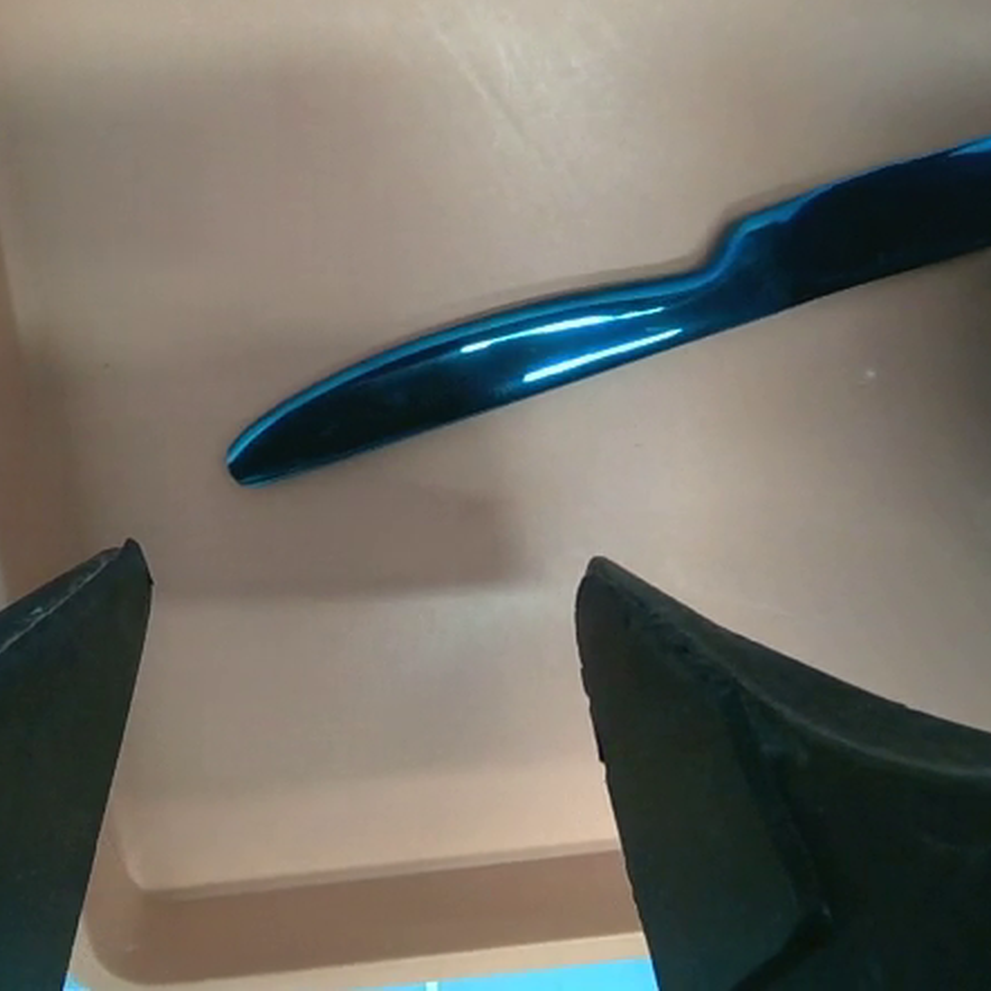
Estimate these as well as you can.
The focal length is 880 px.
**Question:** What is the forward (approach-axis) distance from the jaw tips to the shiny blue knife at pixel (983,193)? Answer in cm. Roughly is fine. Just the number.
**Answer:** 6

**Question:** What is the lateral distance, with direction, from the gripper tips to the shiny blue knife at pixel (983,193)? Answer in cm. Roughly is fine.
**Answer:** right: 11

